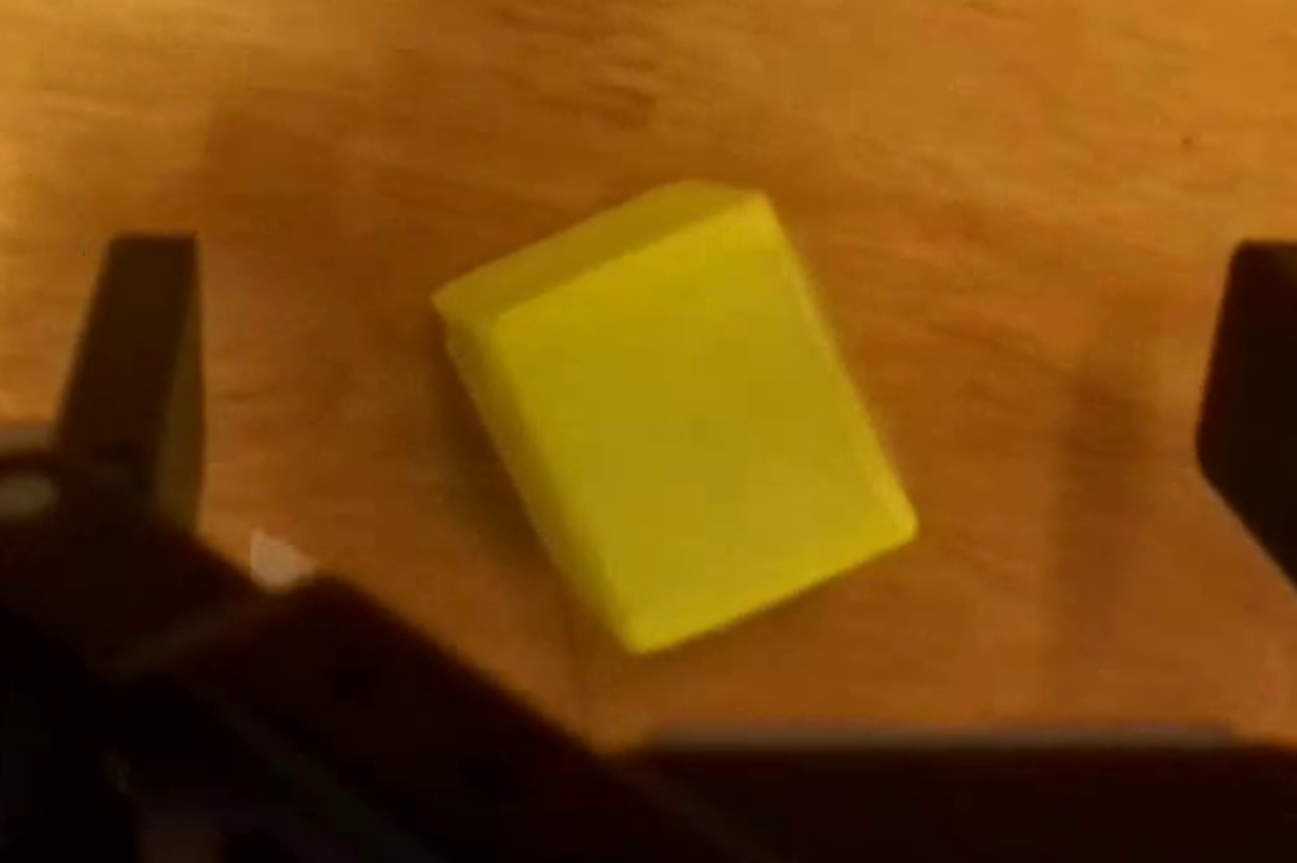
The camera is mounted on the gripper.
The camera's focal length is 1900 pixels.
Q: Before I do anything, I need to know how wide the block at x=685, y=425 is.
a. 3.1cm b. 14.2cm c. 6.7cm
A: a.
Q: i need the depth for the block at x=685, y=425
a. 16.7cm b. 8.1cm c. 3.9cm d. 34.5cm
A: a.
